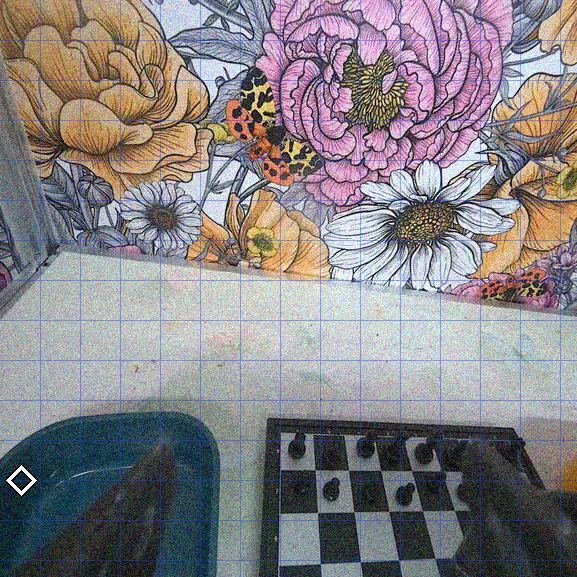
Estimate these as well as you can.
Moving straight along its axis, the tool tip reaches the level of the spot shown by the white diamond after 4.2 inches.
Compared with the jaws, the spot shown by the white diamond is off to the left.
